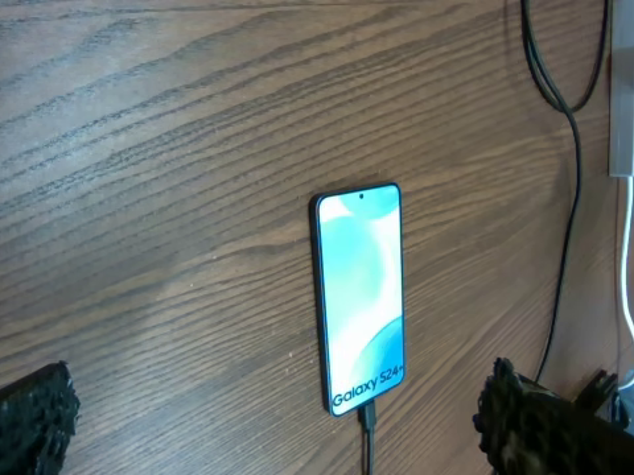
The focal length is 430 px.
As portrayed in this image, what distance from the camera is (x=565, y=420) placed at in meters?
0.075

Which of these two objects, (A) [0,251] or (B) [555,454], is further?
(A) [0,251]

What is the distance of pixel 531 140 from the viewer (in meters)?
0.429

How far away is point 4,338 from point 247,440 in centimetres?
15.3

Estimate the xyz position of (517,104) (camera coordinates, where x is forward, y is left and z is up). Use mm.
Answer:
(404, -182, 121)

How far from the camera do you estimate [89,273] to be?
0.195 metres

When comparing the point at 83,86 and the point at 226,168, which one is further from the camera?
the point at 226,168

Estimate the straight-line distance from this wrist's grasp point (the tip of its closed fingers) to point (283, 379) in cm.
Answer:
19.2

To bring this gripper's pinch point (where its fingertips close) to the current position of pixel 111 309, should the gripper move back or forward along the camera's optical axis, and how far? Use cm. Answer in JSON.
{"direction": "forward", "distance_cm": 10.8}

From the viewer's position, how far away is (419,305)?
35.4cm

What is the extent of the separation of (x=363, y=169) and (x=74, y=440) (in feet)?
0.754

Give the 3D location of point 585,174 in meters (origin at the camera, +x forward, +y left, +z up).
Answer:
(0.515, -0.309, 0.072)

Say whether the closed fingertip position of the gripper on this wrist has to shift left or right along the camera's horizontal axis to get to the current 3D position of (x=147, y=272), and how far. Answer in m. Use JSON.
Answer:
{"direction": "left", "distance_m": 0.078}

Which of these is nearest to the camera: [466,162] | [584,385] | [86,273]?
[86,273]

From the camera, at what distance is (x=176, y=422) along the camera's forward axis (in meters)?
0.233

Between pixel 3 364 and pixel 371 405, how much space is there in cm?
24.6

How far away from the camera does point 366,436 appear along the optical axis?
1.100 feet

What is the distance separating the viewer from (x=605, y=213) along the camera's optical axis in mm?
565

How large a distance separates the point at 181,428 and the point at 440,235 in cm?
24.2

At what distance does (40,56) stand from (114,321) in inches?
4.88

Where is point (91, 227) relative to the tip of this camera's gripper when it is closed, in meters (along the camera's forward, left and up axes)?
(0.098, 0.097, 0.039)

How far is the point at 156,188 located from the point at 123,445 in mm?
135

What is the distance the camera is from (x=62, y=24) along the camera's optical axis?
0.575ft

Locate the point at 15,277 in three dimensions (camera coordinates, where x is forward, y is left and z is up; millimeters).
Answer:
(176, 131, -17)

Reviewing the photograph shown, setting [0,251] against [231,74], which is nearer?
[0,251]

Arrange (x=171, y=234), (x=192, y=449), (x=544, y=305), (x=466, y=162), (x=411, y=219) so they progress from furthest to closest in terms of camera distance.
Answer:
(x=544, y=305) > (x=466, y=162) > (x=411, y=219) > (x=192, y=449) > (x=171, y=234)

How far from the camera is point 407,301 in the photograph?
346 millimetres
